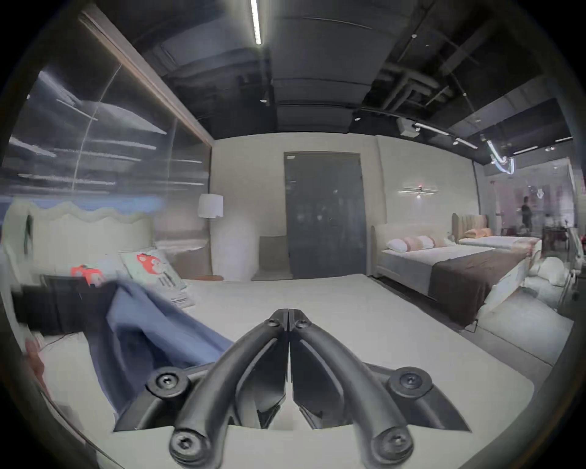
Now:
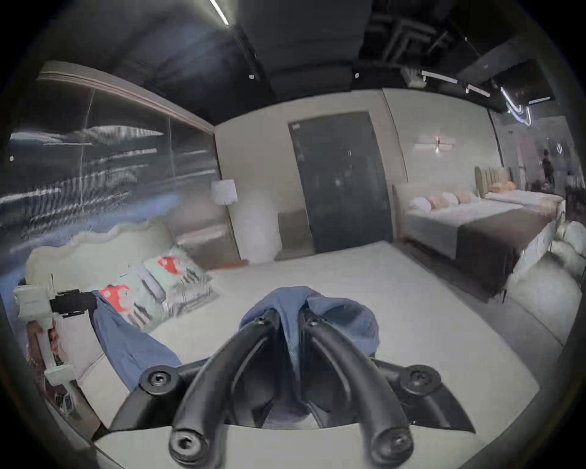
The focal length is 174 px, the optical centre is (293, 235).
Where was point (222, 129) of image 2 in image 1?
[220, 145]
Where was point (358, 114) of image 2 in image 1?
[350, 156]
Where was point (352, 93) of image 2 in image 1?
[348, 136]
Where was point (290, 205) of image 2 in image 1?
[271, 231]
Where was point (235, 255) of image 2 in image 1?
[208, 270]
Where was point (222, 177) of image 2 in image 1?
[211, 192]
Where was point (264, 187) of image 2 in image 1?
[249, 209]
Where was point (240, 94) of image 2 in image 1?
[245, 115]
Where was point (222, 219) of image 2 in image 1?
[202, 234]
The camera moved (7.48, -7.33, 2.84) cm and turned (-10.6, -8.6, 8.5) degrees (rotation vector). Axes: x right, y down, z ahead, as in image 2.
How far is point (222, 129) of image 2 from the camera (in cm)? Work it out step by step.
Same point in image 1: (220, 145)
Lens distortion: too large to triangulate
Depth ~ 271.3 cm
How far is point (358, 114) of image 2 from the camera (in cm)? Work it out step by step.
Same point in image 1: (350, 156)
Lens distortion: too large to triangulate
Depth ~ 239.5 cm
